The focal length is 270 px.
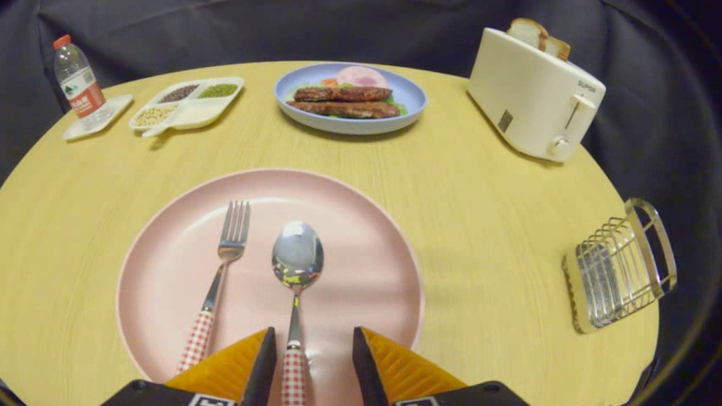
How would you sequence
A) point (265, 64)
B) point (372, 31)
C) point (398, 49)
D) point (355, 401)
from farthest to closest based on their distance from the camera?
point (398, 49)
point (372, 31)
point (265, 64)
point (355, 401)

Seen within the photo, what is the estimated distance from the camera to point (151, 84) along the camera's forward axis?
1.310 ft

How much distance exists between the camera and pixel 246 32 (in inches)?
18.64

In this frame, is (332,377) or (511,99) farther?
(511,99)

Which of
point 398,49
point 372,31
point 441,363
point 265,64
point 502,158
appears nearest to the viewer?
point 441,363

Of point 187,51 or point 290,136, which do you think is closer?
point 290,136

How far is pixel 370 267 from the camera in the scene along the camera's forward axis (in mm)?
188

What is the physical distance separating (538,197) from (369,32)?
1.779ft

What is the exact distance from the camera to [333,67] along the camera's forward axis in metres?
0.396

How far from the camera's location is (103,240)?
0.552 ft

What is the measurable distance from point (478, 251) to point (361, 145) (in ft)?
0.590

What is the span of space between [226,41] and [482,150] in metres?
0.611

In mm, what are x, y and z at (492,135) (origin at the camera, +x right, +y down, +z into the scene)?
(202, -118, 368)

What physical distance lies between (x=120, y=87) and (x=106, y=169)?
422 mm

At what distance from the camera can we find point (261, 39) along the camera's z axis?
1.633ft

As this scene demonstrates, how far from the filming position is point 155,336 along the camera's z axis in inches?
4.68

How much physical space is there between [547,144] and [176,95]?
0.556 metres

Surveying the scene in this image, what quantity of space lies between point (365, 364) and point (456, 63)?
29.68 inches

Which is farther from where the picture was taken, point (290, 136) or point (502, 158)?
point (502, 158)

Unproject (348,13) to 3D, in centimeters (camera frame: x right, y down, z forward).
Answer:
(-0.8, -49.9, 47.4)

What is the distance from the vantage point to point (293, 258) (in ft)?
0.597

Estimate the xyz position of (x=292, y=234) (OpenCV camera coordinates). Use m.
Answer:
(-0.051, 0.027, 0.197)

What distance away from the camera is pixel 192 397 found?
52mm
